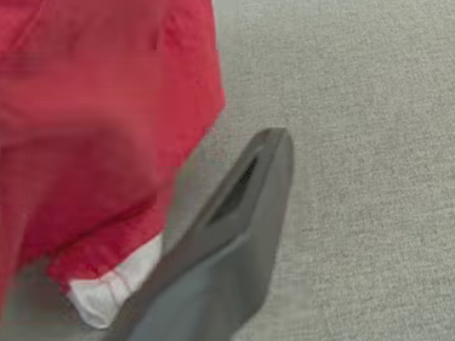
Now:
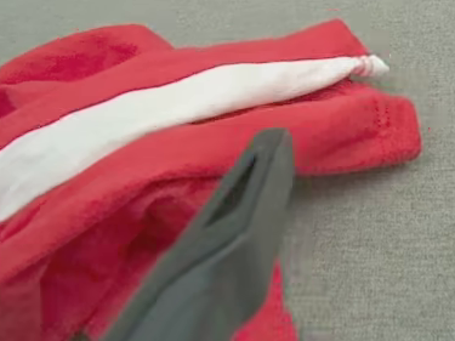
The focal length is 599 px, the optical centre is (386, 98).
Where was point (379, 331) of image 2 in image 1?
hidden
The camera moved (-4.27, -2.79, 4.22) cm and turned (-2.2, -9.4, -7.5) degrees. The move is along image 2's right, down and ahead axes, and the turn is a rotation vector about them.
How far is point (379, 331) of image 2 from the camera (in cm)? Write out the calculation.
Match in image 1: hidden, so can't triangulate
Estimated depth ~ 20.1 cm
